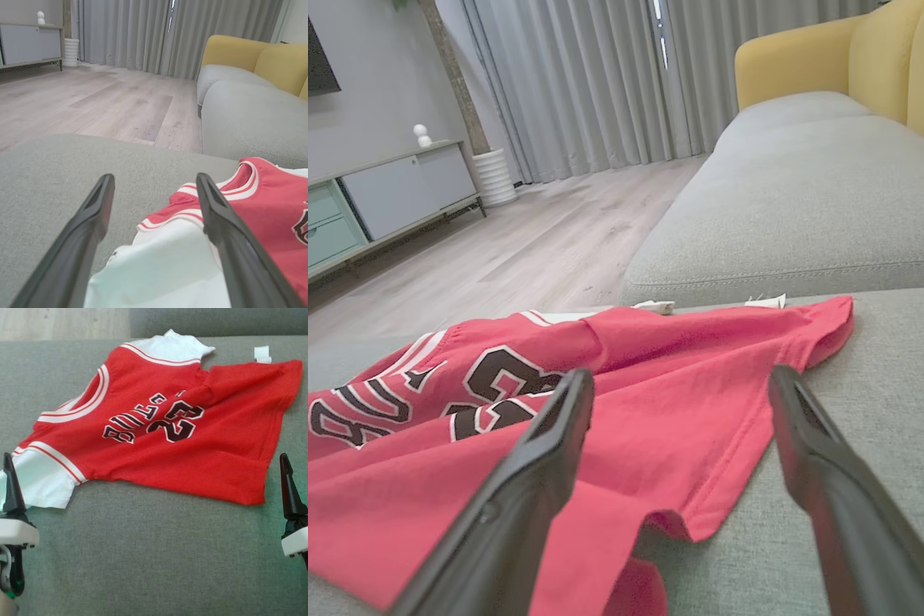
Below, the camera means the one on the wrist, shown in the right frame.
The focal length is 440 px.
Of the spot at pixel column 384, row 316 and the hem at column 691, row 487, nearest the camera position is the hem at column 691, row 487.
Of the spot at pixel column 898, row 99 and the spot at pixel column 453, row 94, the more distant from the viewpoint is the spot at pixel column 453, row 94.
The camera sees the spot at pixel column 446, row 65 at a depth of 3.10 m.
